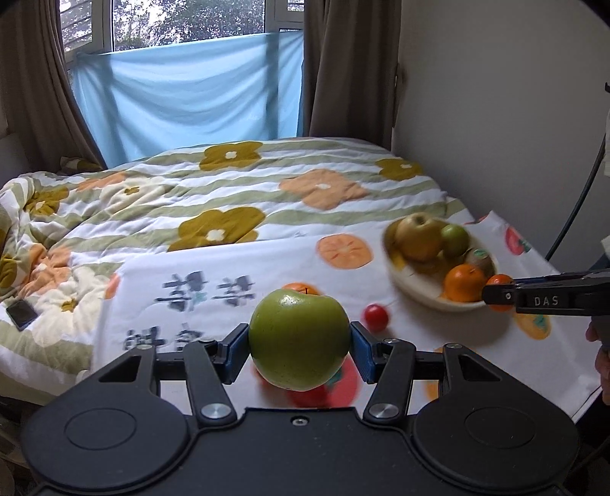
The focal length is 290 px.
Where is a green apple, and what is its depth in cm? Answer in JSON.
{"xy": [299, 334], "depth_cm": 12.3}
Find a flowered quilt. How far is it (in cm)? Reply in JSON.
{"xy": [68, 231], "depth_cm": 75.9}
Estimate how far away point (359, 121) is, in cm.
146.9
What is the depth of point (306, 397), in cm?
24.3
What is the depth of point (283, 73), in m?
1.340
